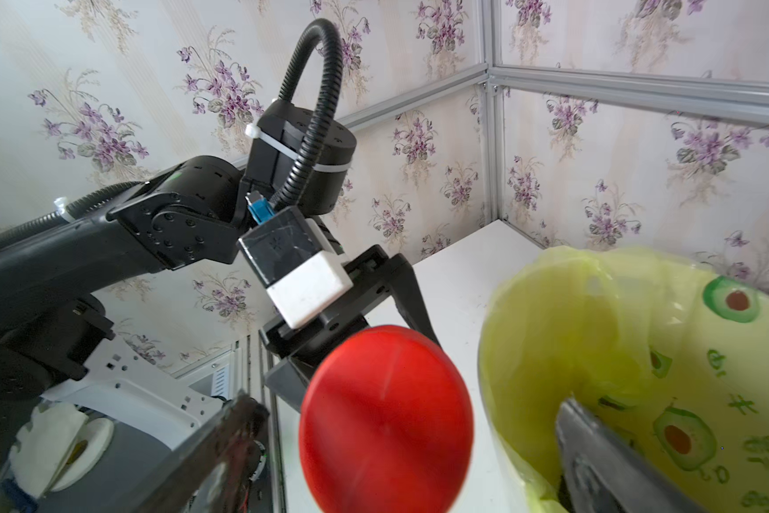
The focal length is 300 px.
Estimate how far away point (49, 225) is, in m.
0.232
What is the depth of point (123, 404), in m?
0.355
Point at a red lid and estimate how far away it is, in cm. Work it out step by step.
Pixel: (385, 433)
Edge pixels: (300, 419), (472, 419)
Span in the image = 472 - 300 = 172 px
Real span ≈ 6.1 cm
Depth = focal length × real span / span in the image = 300 × 6.1 / 172 = 10.6 cm
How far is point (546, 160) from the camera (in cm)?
68.7
